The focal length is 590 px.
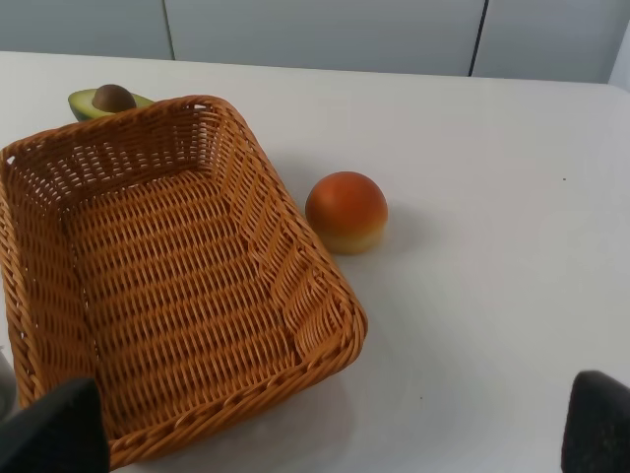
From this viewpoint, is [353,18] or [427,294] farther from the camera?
[353,18]

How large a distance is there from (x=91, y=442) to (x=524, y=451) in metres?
0.347

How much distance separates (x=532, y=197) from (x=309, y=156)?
21.6 cm

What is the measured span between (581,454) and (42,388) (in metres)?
0.303

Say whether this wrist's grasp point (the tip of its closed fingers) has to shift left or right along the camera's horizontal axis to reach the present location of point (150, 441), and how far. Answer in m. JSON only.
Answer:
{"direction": "left", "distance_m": 0.091}

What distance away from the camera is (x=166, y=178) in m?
0.544

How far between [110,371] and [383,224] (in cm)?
24.0

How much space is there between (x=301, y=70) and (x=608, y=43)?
0.394m

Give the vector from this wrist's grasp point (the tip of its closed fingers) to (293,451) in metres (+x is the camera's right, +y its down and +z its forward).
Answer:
(-0.017, 0.107, 0.269)

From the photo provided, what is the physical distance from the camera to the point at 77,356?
39.9 centimetres

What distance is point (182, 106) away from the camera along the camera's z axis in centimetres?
53.0

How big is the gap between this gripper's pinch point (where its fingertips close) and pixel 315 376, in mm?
230

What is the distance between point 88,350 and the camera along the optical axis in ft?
1.375

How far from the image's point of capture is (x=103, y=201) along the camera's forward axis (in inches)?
20.61

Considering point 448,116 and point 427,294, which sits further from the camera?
point 448,116

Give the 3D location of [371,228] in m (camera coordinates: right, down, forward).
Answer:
(0.048, -0.010, 0.488)

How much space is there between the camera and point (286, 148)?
60.4cm

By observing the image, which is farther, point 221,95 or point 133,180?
point 221,95

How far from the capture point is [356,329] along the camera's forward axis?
1.201ft

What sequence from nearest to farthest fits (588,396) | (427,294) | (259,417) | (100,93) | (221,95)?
(588,396)
(259,417)
(427,294)
(100,93)
(221,95)

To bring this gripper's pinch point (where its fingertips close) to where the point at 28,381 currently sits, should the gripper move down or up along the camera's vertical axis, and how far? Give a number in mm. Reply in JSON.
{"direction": "down", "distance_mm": 49}

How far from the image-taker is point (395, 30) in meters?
0.788

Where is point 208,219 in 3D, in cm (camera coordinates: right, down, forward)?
(-9.0, -1.8, 50.8)

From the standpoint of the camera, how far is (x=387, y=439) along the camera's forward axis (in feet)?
1.295

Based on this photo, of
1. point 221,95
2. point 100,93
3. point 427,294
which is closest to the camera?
point 427,294

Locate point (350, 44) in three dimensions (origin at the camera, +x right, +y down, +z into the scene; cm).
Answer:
(5.1, -26.7, 81.3)

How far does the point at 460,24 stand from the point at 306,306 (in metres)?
0.517
